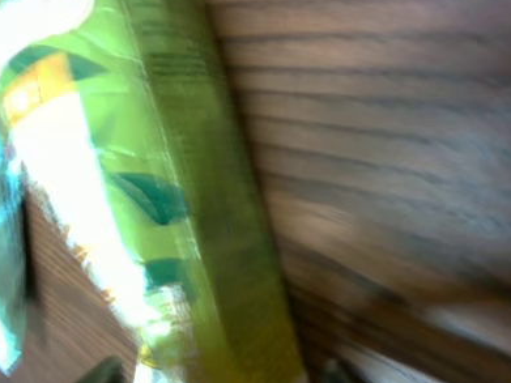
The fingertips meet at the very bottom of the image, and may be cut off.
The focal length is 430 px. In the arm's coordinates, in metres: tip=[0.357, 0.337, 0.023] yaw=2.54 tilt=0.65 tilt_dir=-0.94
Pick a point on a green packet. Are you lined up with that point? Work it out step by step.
Green packet: at (93, 63)
Spot straight below the gripper: (221, 381)
Offset right in the image: about -0.020 m
Offset up in the image: about 0.068 m
Image right, in the arm's axes = (cos(yaw), sin(yaw)) = (cos(2.54), sin(2.54)) = (-0.824, 0.566)
Image up, in the arm's axes = (-sin(yaw), cos(yaw)) = (-0.566, -0.824)
Move = offset right * image right + offset up * image up = -0.020 * (-0.824, 0.566) + 0.068 * (-0.566, -0.824) = (-0.022, -0.067) m
Target = tip + move = (0.357, 0.337) + (-0.022, -0.067) = (0.335, 0.270) m
Distance to move = sqrt((-0.022)^2 + (-0.067)^2) = 0.071 m
Lined up (within 0.02 m)? 0.071 >= 0.02, so no
